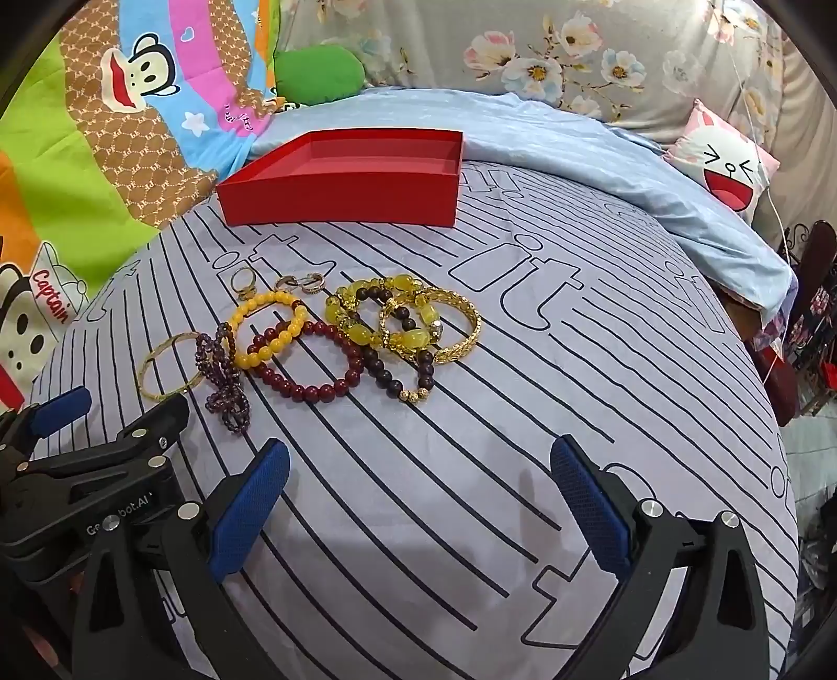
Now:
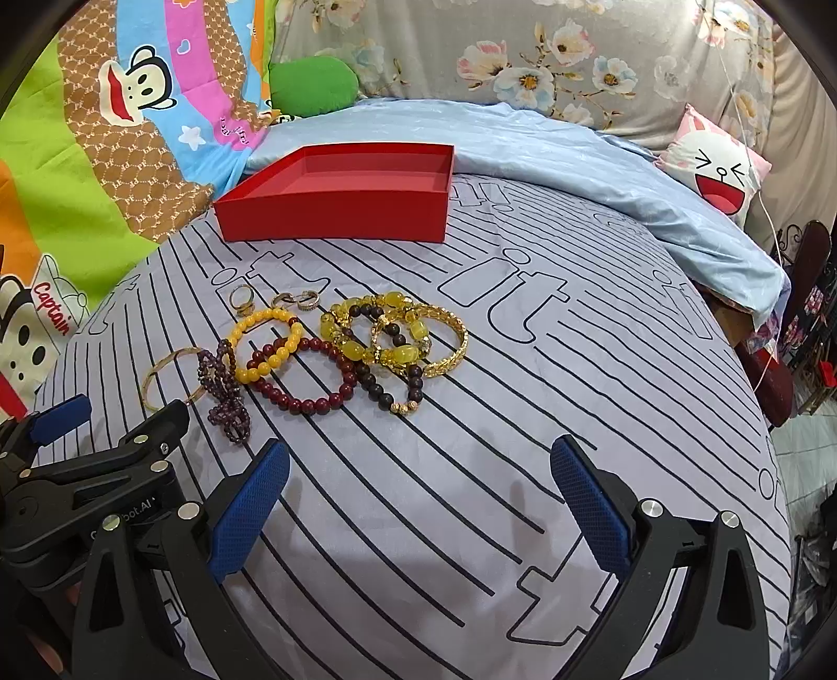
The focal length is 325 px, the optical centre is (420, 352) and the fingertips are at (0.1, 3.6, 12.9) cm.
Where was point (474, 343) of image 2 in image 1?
[486, 329]
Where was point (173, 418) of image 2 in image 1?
[174, 412]
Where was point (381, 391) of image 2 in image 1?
[390, 377]
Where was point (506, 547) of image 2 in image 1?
[521, 545]
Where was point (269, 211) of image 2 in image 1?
[273, 193]
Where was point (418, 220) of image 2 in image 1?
[428, 203]
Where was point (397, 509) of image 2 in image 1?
[406, 504]
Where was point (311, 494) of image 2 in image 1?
[314, 488]
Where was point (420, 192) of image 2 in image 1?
[430, 174]
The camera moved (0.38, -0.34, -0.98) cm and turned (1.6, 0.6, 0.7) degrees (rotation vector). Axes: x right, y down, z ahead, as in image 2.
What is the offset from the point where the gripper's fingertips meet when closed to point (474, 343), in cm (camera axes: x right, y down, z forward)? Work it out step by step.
Match in image 1: (486, 329)
Lens distortion: small
Without the rotation = (486, 329) rotated by (-1.6, -0.6, -0.7) degrees = (482, 337)
Parallax in x = 482 − 474 = 8 px, too small to triangulate
Depth ≈ 20.3 cm
Right of the camera = (x − centre x) × depth / focal length = (474 − 420) × 20.3 / 325 = 3.4 cm
Down from the camera = (y − centre y) × depth / focal length = (343 − 352) × 20.3 / 325 = -0.6 cm
From the fingertips = (right, down, depth) − fingertips = (3.4, -0.6, 20.3) − (0.1, 3.6, 12.9) = (3.3, -4.2, 7.4) cm
Between the fingers? no
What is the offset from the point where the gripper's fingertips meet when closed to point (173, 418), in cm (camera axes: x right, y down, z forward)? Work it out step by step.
Match in image 1: (174, 412)
Lens distortion: too large to triangulate
Depth ≈ 12.3 cm
Right of the camera ≈ -12.1 cm
Down from the camera ≈ 3.3 cm
From the fingertips = (right, down, depth) − fingertips = (-12.1, 3.3, 12.3) − (0.1, 3.6, 12.9) = (-12.2, -0.3, -0.6) cm
Between the fingers? no
